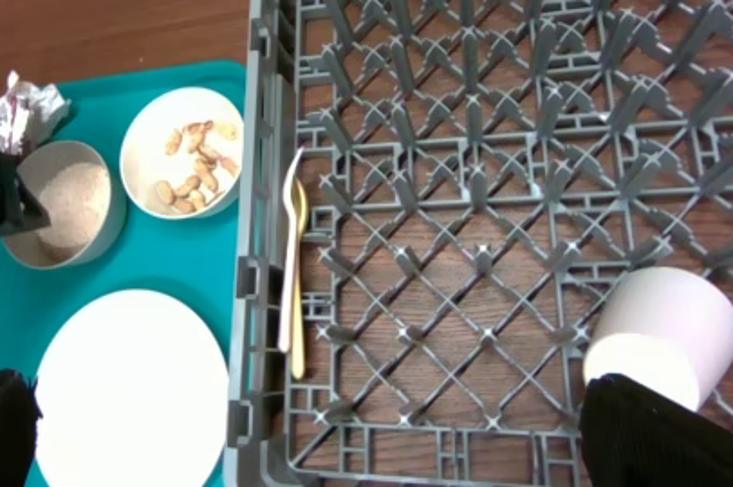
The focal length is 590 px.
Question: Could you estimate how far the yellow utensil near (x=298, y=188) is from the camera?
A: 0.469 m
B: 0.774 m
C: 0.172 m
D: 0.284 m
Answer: A: 0.469 m

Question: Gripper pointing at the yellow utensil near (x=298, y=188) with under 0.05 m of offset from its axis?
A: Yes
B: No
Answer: B: No

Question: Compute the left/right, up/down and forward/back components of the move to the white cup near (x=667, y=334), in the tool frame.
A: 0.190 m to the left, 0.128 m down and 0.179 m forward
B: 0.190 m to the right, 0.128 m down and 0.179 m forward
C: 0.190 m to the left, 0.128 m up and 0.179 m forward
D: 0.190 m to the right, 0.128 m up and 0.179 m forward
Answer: B: 0.190 m to the right, 0.128 m down and 0.179 m forward

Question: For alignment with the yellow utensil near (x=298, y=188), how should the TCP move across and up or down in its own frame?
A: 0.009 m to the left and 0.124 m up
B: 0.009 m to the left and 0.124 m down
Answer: B: 0.009 m to the left and 0.124 m down

